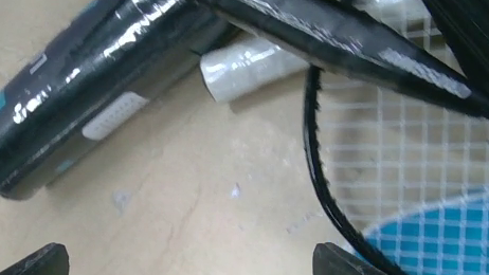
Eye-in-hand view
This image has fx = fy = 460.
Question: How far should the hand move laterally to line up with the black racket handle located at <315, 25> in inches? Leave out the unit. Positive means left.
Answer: -1.9

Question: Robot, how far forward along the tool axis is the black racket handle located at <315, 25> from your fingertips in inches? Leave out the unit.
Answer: 3.3

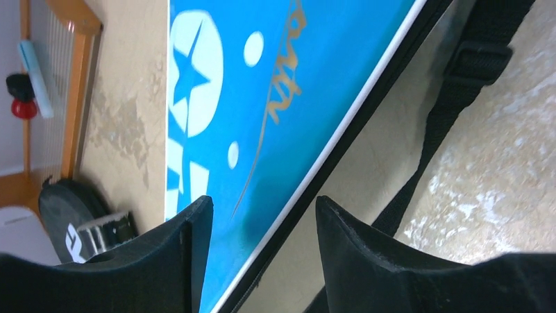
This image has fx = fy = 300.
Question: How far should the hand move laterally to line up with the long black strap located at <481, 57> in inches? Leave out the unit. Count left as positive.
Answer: -4.2

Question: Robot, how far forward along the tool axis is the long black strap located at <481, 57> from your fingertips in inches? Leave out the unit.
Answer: 2.1

